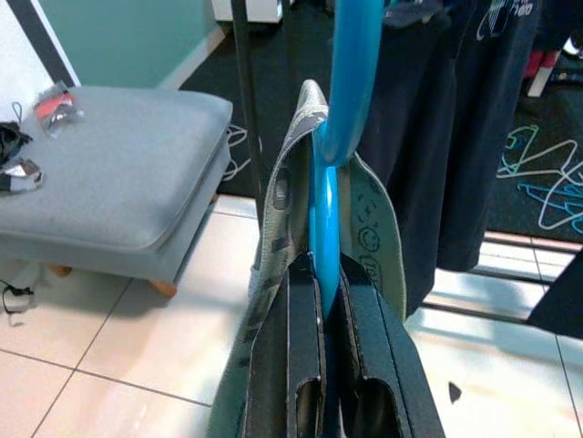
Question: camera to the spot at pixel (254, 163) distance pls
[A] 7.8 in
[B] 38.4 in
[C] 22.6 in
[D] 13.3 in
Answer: [C] 22.6 in

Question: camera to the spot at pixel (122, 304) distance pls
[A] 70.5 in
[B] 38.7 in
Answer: [B] 38.7 in

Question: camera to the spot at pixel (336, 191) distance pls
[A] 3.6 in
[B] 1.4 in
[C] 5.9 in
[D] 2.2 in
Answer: [A] 3.6 in

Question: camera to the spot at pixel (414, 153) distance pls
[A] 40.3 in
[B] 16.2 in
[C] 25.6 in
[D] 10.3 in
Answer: [B] 16.2 in

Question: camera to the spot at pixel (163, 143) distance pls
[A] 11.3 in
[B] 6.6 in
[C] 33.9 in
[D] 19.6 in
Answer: [C] 33.9 in

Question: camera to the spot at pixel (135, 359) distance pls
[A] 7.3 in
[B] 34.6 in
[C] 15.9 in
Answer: [B] 34.6 in

